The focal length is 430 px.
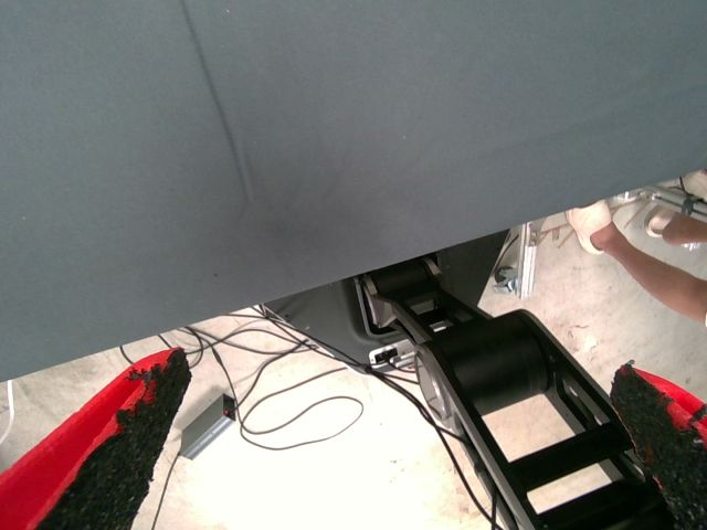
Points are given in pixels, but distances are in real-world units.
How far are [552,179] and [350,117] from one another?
15.5 cm

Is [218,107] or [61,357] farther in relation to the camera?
[61,357]

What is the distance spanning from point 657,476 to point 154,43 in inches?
9.61

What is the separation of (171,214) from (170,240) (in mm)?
15

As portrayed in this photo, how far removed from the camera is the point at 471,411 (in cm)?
49.4

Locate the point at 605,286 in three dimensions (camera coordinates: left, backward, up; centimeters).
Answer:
(-92.3, -161.4, -5.8)

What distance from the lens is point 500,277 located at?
1.365 m

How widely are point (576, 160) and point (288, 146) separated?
0.202m

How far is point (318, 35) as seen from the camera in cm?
22.1

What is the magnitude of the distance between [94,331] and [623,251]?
4.765 feet

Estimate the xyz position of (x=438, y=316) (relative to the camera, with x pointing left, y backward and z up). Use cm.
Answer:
(-14.9, -83.3, -8.7)

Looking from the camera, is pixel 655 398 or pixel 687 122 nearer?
pixel 655 398

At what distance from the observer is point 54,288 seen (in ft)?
0.786

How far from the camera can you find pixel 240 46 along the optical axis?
0.212 metres

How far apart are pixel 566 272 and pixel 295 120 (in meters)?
1.497

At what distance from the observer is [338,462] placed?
67.07 inches

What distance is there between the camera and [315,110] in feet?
0.779

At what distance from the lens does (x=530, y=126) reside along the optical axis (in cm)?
28.0

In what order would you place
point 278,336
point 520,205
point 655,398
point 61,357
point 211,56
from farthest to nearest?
point 278,336 → point 520,205 → point 61,357 → point 211,56 → point 655,398

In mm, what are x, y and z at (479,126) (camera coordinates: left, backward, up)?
(-75, -270, 91)

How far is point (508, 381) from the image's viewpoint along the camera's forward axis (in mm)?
556

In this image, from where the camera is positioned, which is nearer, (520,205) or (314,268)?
(314,268)

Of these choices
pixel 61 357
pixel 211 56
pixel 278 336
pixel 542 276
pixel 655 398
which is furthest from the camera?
pixel 542 276
